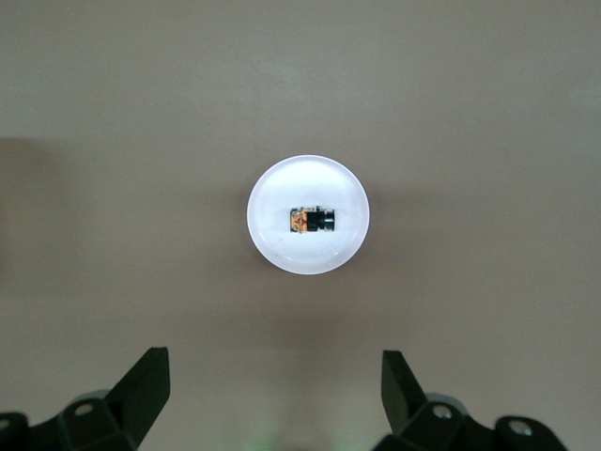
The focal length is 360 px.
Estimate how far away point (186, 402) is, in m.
0.646
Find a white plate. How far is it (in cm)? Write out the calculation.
Pixel: (305, 180)
Endpoints: (247, 214), (368, 214)
Size in pixels = 368 - 247 = 121 px
Real size ~ 18.3 cm
Depth = focal length * real size / size in pixels = 360 * 18.3 / 121 = 54.4 cm
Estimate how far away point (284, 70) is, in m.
0.515
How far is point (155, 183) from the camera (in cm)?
55.4
